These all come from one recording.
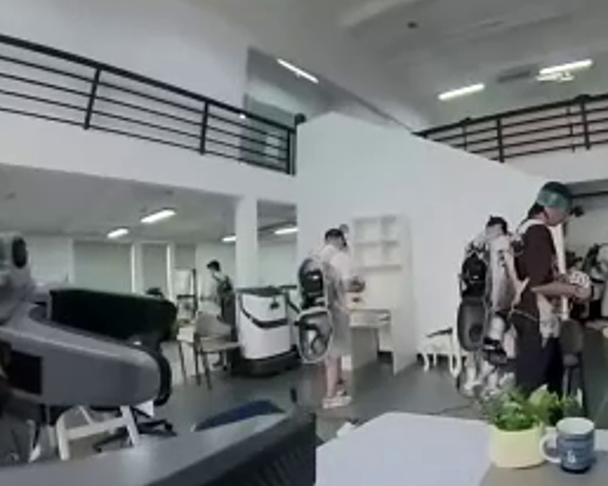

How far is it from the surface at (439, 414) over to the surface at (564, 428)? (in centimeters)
about 237 centimeters

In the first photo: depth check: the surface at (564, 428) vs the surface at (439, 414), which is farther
the surface at (439, 414)

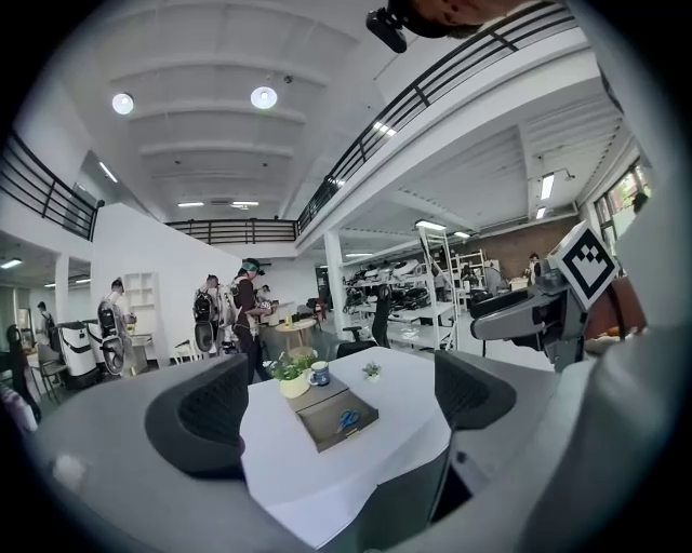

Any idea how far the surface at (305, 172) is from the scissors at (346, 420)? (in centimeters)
about 588 centimeters

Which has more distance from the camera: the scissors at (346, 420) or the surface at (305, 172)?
the surface at (305, 172)

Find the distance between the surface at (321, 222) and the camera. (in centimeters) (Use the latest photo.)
about 344 centimeters

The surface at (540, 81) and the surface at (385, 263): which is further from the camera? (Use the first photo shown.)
the surface at (540, 81)

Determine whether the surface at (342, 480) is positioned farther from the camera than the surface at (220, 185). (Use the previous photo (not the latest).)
nope

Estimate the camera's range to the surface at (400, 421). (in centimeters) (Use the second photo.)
about 40 centimeters

